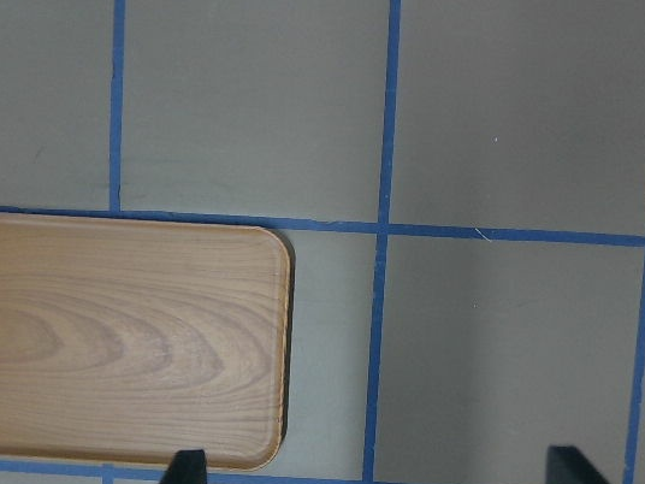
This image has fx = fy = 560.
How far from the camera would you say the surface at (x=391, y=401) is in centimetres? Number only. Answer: 51.0
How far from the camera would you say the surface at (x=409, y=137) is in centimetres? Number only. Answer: 50.2
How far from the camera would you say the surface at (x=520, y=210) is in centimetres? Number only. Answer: 50.2
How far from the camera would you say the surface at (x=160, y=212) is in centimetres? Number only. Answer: 50.9
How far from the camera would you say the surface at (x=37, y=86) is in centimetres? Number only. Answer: 50.7
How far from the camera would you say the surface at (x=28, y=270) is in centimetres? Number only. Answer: 51.2
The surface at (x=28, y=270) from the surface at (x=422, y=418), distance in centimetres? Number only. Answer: 38.7
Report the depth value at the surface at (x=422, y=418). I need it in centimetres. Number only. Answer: 51.0
